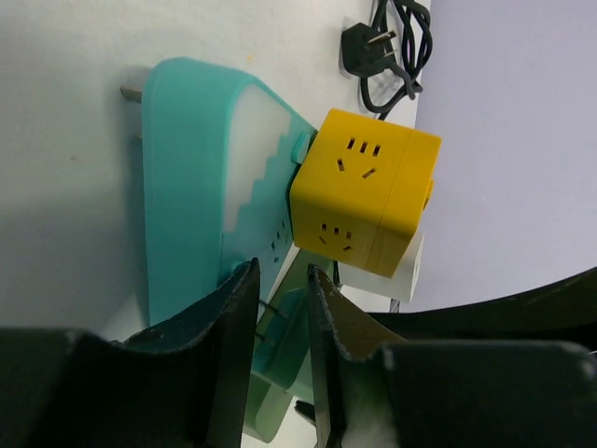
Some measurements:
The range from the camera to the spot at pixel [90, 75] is 11.7 cm.
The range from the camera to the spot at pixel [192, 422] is 6.6 cm.
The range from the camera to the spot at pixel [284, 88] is 22.5 cm.
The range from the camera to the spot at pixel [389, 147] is 17.5 cm.
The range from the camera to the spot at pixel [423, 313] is 15.5 cm.
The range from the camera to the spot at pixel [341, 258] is 20.1 cm.
